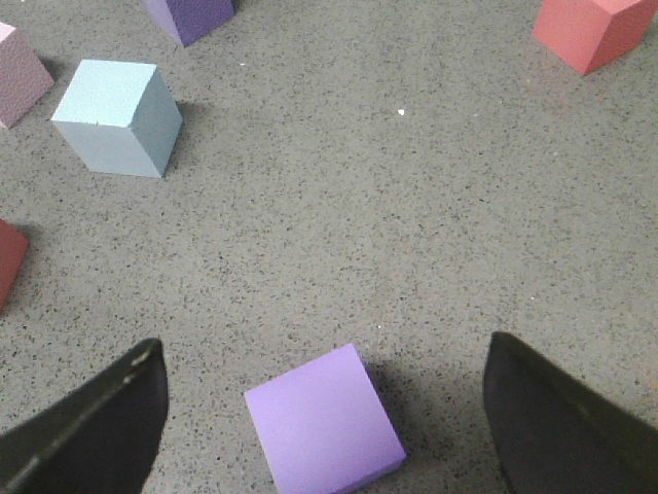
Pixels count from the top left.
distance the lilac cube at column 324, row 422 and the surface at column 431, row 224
171 millimetres
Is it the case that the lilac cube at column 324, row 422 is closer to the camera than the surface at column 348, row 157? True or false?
True
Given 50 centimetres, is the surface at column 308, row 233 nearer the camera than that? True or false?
True
